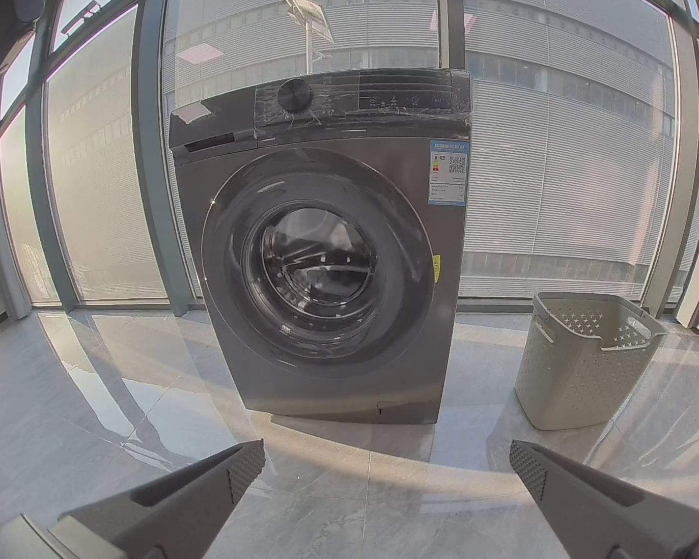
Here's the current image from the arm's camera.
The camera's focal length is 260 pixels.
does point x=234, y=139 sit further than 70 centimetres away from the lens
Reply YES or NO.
NO
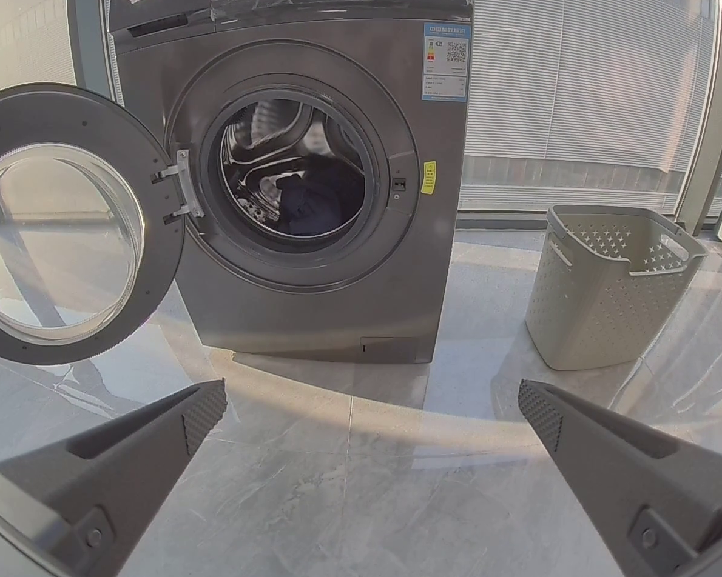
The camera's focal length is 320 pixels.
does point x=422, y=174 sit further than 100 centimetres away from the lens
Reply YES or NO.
NO
